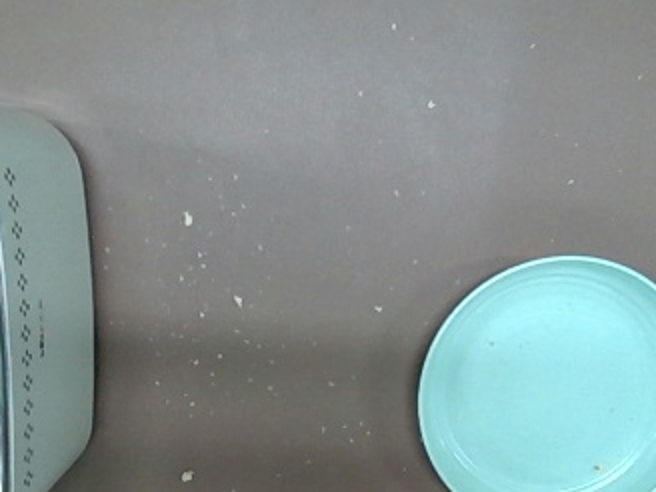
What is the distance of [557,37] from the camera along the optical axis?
53.5cm

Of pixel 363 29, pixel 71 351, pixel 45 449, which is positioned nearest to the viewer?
pixel 45 449

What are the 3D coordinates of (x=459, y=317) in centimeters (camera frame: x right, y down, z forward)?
(9.0, 5.0, 53.3)

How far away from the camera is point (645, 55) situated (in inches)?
21.16

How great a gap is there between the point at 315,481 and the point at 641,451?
23.6cm

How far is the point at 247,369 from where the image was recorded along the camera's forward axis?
0.543 metres

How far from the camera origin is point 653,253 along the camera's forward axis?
0.545m

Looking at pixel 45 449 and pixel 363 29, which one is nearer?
pixel 45 449

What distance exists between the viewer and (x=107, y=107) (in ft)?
1.737

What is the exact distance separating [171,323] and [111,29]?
199mm

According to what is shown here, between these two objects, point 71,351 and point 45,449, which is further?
point 71,351

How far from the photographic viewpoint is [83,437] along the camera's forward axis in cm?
50.7

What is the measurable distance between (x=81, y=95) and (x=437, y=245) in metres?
0.260

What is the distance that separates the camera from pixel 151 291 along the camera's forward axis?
21.16 inches

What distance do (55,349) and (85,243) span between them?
3.77 inches

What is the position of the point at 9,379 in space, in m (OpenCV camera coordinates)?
(-0.155, 0.064, 0.366)

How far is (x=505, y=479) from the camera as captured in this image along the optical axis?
546mm

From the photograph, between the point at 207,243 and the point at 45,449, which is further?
the point at 207,243

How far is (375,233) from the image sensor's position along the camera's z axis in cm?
54.0

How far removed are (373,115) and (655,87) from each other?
18.9cm

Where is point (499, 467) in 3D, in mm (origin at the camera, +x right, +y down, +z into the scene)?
(123, 159, 545)

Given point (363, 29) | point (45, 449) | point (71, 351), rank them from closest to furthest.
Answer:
point (45, 449) < point (71, 351) < point (363, 29)

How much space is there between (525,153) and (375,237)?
0.116m
